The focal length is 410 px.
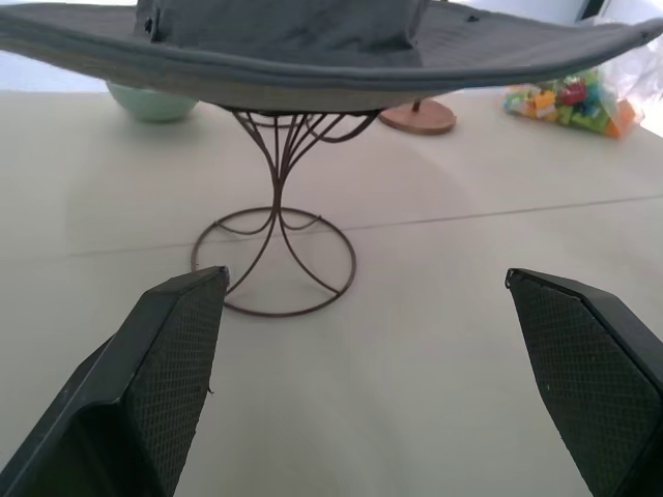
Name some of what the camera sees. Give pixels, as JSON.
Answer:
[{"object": "brim", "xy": [311, 72]}, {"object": "green bowl", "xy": [151, 101]}]

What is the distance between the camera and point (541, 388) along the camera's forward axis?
0.287 ft

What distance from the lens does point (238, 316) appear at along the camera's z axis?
0.984ft

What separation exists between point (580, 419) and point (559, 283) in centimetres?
2.7

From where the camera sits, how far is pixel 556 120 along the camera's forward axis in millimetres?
704

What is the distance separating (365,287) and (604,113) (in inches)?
23.48

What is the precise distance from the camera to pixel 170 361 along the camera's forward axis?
68mm

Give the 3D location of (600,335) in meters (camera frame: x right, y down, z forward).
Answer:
(0.046, 0.015, 0.070)

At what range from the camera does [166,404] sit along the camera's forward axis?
6.7cm

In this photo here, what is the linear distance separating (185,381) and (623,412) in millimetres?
73

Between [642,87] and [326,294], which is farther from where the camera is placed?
[642,87]

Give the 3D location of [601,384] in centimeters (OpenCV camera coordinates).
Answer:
(4.6, 2.3, 6.9)

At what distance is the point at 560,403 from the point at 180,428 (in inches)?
2.84

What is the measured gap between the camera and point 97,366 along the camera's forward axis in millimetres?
60

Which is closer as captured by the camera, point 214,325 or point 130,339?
point 130,339

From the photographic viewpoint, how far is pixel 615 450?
2.55 inches

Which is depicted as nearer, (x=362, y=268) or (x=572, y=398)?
(x=572, y=398)

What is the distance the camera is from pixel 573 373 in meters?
0.076
